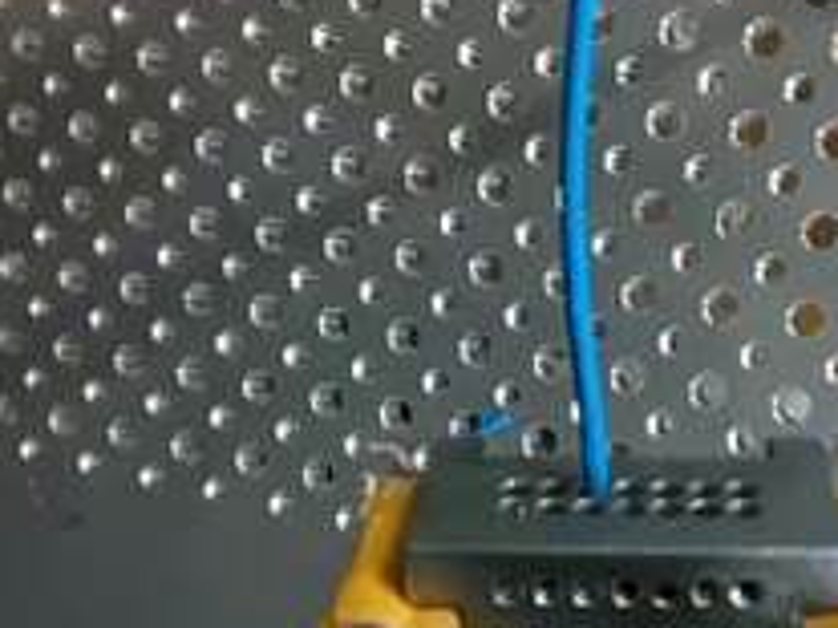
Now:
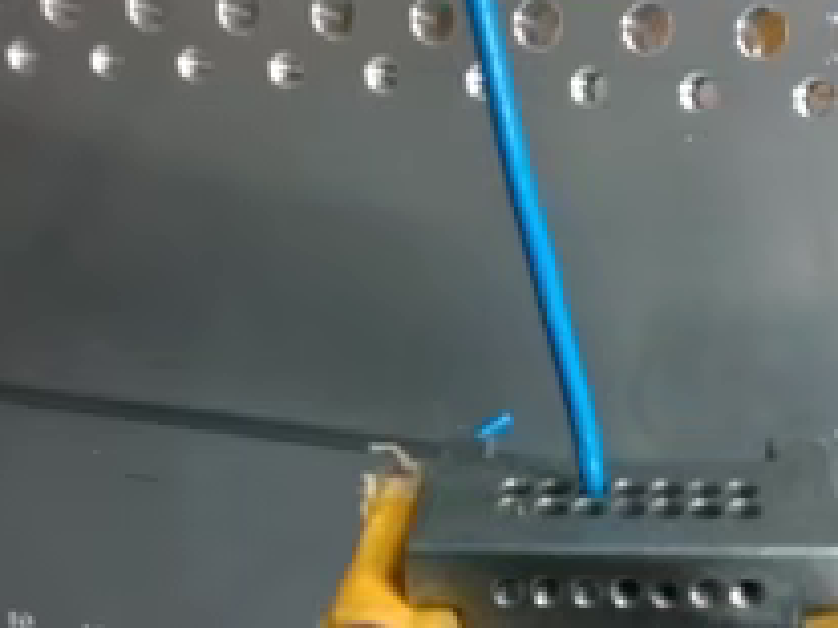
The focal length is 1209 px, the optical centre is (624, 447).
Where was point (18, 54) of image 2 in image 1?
[276, 496]
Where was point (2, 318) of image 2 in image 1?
out of view
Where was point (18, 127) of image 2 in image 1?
[268, 547]
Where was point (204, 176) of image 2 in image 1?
hidden
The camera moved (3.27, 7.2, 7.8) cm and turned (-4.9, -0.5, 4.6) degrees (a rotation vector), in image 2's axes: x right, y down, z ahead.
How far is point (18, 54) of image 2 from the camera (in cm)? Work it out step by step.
Match in image 1: (276, 496)
Lens distortion: small
With the camera's turn undone = (276, 496) rotated by (4.9, 0.5, -4.6) degrees = (289, 420)
Disparity in y = 420 - 54 = 366 px
Pixels from centre = 420 - 447 = -27 px
Depth = (focal length * move down - pixels from centre * move ahead) / disparity = (1209 * 7.2 - (-27) * 7.8) / 366 = (8704.8 - (-210.6)) / 366 = 8915.4 / 366 = 24.4 cm
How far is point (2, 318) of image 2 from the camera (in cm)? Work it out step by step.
Match in image 1: out of view, so can't triangulate
Depth ≈ 26.2 cm
